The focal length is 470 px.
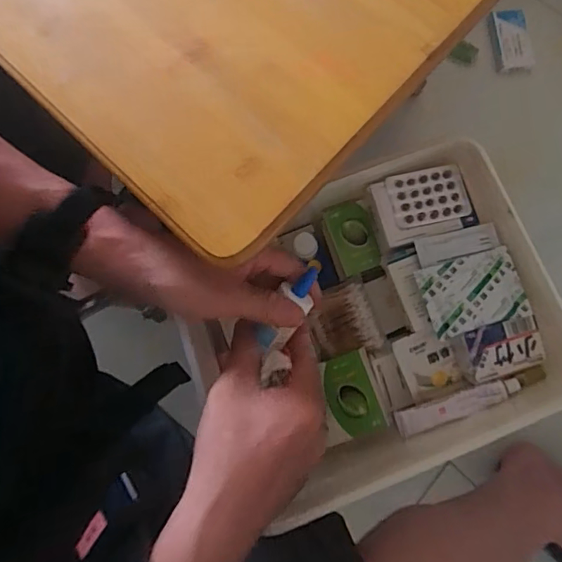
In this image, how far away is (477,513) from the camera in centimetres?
59.1

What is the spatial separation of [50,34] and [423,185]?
0.366 metres

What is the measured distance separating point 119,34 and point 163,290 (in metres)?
0.185

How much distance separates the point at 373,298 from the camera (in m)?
0.558

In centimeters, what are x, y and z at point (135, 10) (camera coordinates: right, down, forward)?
(-10.6, -19.7, 31.8)

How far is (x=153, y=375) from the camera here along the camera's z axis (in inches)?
21.95

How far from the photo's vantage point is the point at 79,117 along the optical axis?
12.23 inches

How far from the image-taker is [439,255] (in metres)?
0.470

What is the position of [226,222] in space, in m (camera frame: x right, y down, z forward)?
(-0.034, -0.039, 0.297)

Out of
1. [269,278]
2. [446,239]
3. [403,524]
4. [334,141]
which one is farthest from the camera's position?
[403,524]

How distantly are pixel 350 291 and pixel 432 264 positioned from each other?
9.9 centimetres

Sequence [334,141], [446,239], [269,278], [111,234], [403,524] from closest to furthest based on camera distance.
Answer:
[334,141] → [111,234] → [269,278] → [446,239] → [403,524]

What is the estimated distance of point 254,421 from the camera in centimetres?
33.6

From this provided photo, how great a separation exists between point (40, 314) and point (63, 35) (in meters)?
0.206

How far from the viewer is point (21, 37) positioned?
321 millimetres

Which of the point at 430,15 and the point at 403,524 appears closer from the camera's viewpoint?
the point at 430,15

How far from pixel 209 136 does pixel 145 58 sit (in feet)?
0.249

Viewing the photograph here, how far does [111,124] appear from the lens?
0.309 metres

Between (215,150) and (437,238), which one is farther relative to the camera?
(437,238)

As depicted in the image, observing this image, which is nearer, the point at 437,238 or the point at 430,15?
the point at 430,15

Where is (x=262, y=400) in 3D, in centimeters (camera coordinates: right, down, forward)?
(-1.2, 7.8, 34.7)

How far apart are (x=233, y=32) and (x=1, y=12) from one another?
0.570ft

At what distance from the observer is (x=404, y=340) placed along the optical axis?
49.1cm
